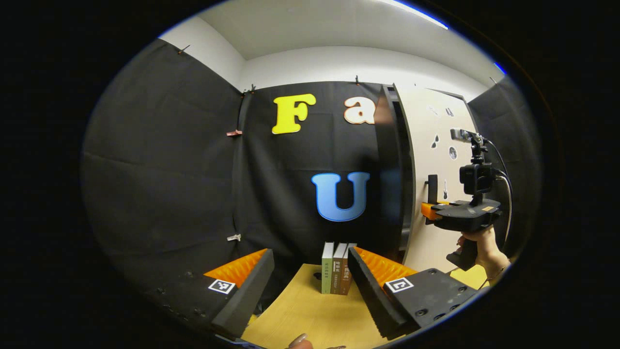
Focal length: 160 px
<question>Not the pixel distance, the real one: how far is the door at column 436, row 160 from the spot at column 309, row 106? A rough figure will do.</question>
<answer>Straight line: 0.80 m.</answer>
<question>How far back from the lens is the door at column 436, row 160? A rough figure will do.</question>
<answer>It's 0.37 m away.</answer>
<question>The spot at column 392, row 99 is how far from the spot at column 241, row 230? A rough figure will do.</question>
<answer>I'd say 1.05 m.</answer>
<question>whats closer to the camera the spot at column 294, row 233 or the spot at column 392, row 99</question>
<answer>Pretty sure it's the spot at column 392, row 99.</answer>
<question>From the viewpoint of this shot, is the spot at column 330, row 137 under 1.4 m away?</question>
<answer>yes</answer>
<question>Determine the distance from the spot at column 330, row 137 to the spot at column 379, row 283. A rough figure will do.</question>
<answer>0.88 m</answer>
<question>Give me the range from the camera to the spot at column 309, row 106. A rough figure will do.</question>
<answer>The depth is 0.90 m.</answer>
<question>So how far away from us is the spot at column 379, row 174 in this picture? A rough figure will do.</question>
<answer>About 0.81 m from the camera.</answer>
